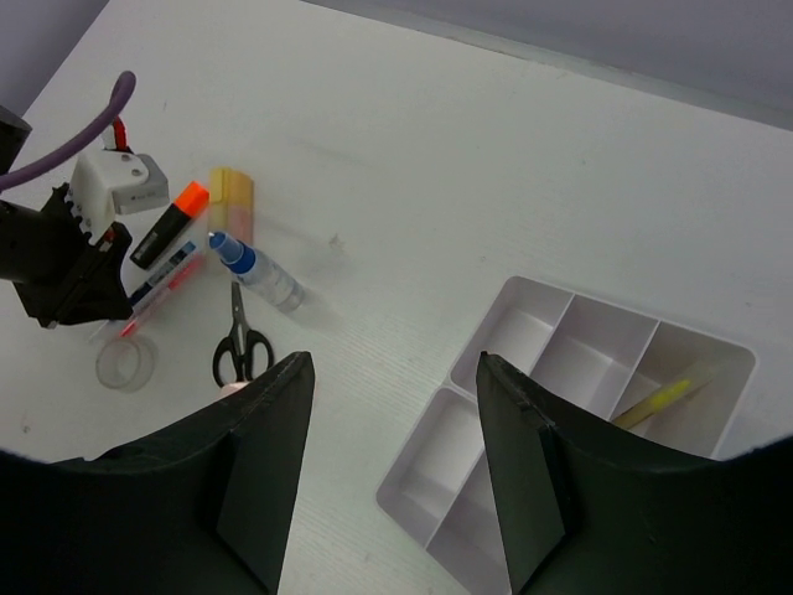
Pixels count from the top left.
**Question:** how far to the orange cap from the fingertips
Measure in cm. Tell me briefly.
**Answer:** I estimate 43.2 centimeters.

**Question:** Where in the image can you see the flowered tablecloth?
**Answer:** I can't see the flowered tablecloth here.

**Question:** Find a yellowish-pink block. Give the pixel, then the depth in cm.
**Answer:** (232, 202), 49.0 centimeters

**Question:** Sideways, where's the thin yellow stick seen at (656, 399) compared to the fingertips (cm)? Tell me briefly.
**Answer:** 17.2 centimeters to the right, more or less.

